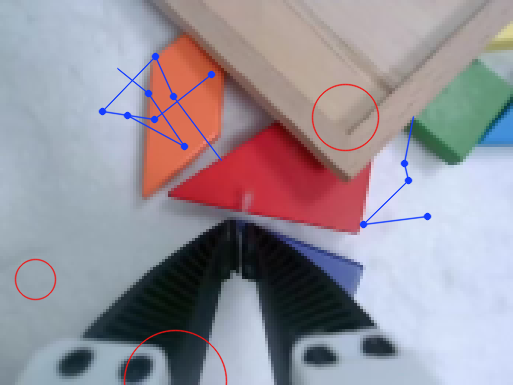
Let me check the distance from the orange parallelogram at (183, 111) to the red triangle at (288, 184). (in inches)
I'd say 1.9 in.
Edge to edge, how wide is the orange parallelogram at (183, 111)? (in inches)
Maybe 1.1 in.
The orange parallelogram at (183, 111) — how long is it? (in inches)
That's around 2.0 in.
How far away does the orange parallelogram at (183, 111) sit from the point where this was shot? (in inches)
I'd say 5.4 in.
